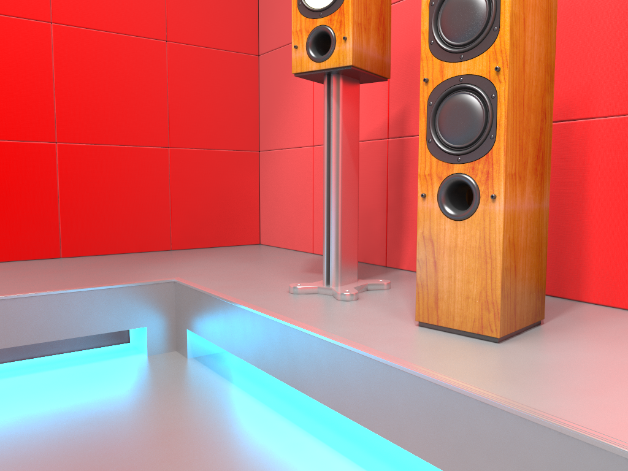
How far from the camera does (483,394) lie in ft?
2.73

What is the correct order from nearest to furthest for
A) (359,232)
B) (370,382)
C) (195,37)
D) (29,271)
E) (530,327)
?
(370,382)
(530,327)
(29,271)
(359,232)
(195,37)

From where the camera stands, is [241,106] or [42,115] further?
[241,106]

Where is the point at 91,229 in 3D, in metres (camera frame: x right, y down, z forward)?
(-1.00, -0.03, 2.45)

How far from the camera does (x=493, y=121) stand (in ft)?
3.55

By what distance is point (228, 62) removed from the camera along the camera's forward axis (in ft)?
9.09

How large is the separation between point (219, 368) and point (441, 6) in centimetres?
120

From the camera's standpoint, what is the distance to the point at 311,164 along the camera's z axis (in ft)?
8.28

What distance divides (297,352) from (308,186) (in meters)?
1.40

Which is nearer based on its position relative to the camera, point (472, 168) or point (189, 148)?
point (472, 168)

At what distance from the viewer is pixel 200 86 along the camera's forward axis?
2.69 metres

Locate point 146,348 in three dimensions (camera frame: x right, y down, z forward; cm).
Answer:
(-56, 38, 182)

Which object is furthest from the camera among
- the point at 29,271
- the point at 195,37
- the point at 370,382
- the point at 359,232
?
the point at 195,37

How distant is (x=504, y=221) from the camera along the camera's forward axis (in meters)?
1.09

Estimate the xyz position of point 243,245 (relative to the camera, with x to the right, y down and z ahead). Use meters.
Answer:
(-0.37, 0.05, 2.90)

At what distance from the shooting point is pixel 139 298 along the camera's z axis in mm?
1790

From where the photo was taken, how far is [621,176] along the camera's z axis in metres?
1.40

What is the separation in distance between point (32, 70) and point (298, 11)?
4.39 feet

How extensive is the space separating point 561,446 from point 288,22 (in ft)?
7.70

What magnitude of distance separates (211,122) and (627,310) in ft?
6.67

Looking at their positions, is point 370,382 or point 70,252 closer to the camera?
point 370,382

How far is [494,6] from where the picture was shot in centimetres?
106

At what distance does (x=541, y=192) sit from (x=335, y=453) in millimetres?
725
